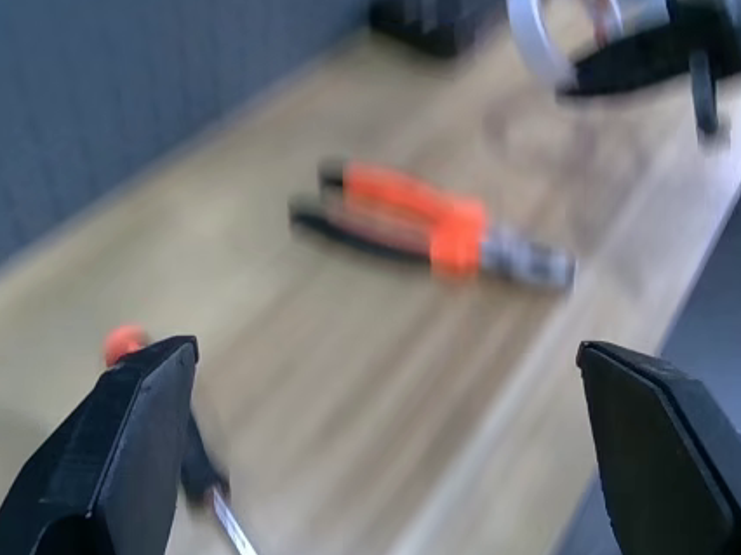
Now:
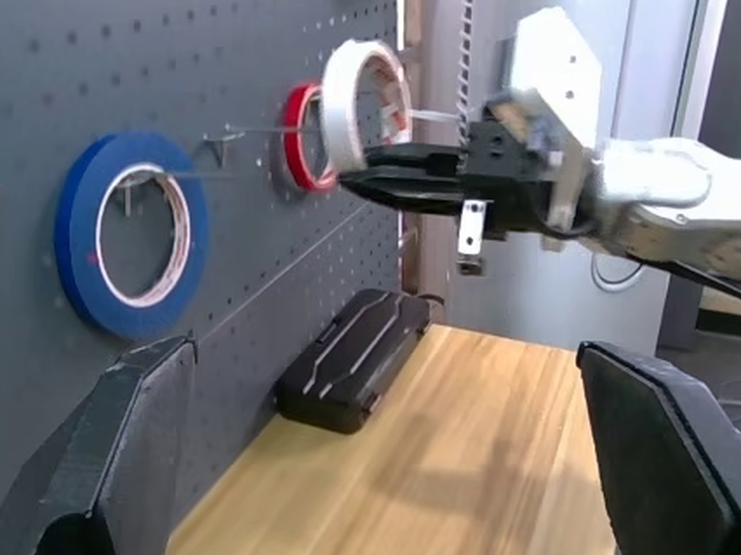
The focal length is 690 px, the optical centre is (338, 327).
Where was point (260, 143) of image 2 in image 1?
out of view
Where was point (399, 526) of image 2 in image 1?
[485, 161]
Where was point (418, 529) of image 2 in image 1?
[506, 169]
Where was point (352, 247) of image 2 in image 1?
out of view
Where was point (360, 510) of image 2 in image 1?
[446, 139]
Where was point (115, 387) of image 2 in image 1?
on the gripper
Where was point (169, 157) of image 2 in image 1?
out of view
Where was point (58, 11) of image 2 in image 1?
out of view
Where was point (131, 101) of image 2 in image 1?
out of view
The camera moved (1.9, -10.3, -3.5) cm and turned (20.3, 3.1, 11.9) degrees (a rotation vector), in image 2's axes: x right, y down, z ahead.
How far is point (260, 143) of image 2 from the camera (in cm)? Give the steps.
In image 1: out of view, so can't triangulate
Depth by eye ≈ 50.5 cm
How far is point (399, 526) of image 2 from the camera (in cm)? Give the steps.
In image 1: (485, 161)
Lens distortion: small
Without the rotation = (485, 161) rotated by (-20.3, -3.1, -11.9) degrees = (432, 386)
Parallax in y = 386 - 526 = -140 px
Pixels from centre = 386 - 327 = 59 px
Depth = (focal length · move down - pixels from centre · move ahead) / parallax = (690 · (-10.3) - 59 · (-3.5)) / (-140) = (-7107 - (-206.5)) / (-140) = -6900.5 / (-140) = 49.3 cm
